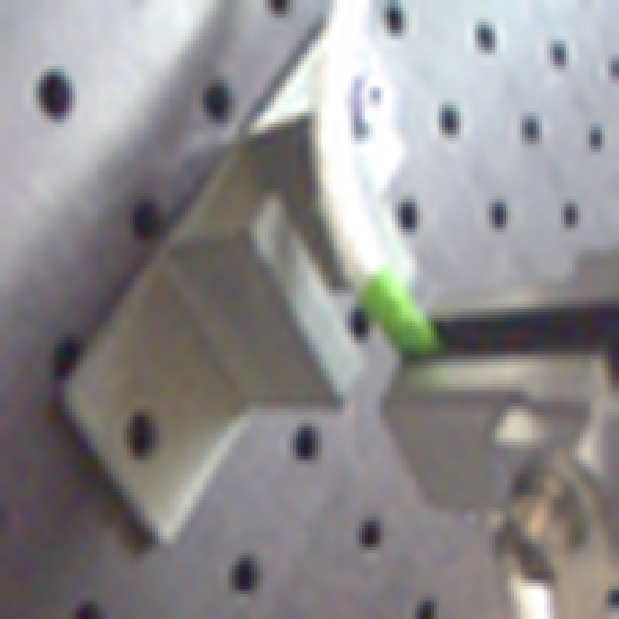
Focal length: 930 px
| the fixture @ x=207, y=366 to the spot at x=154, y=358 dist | 1 cm |
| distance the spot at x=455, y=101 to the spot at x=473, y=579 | 9 cm |
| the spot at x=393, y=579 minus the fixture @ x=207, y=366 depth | 4 cm |
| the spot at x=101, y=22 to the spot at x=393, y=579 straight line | 11 cm |
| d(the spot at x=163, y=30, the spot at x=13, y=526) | 7 cm |
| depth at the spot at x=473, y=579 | 22 cm |
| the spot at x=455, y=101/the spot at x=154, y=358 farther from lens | the spot at x=455, y=101 |
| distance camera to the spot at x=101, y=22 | 16 cm |
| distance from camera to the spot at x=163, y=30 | 17 cm |
